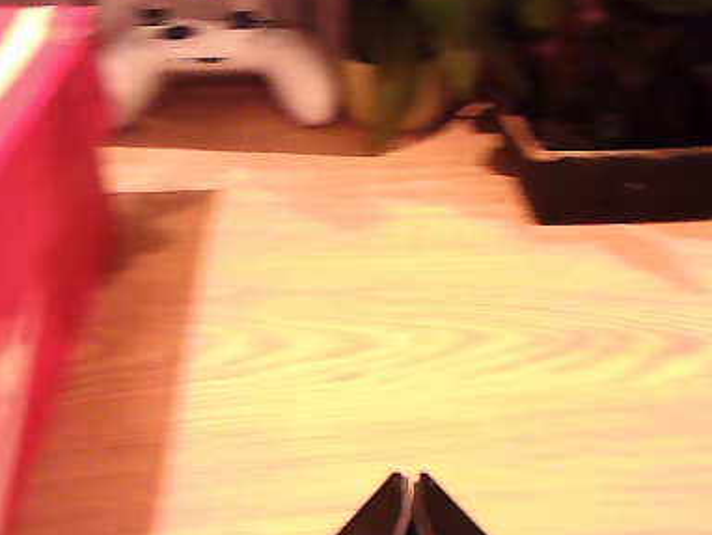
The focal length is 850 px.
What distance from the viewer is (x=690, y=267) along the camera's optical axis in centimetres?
40.8

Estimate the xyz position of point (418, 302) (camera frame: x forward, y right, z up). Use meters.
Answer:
(0.388, 0.029, -0.016)

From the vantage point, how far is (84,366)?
357mm

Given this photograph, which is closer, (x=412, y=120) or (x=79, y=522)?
(x=79, y=522)

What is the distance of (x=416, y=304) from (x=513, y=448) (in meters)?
0.098

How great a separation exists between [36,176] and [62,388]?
0.088m

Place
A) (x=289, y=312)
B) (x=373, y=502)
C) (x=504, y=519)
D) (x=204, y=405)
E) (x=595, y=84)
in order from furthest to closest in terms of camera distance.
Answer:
1. (x=595, y=84)
2. (x=289, y=312)
3. (x=204, y=405)
4. (x=504, y=519)
5. (x=373, y=502)

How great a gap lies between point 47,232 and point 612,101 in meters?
0.317

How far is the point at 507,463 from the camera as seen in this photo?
0.991 ft

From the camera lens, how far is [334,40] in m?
0.544

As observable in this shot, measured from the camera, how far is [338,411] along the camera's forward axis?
328mm

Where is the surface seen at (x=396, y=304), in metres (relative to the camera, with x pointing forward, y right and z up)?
(0.387, 0.018, -0.017)

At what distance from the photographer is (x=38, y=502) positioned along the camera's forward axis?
0.294 meters

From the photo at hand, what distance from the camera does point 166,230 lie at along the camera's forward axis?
1.478 ft

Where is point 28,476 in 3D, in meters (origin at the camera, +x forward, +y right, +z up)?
(0.302, -0.115, -0.074)

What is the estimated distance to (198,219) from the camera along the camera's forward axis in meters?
0.459

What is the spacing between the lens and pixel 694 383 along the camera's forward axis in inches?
13.22

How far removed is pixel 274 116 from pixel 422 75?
11.4cm

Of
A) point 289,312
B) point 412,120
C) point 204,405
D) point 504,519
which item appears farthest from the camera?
point 412,120

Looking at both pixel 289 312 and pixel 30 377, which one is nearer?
pixel 30 377

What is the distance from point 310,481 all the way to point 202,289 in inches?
5.33

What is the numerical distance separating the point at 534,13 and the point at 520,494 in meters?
0.252

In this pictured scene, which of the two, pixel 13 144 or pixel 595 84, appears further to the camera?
pixel 595 84
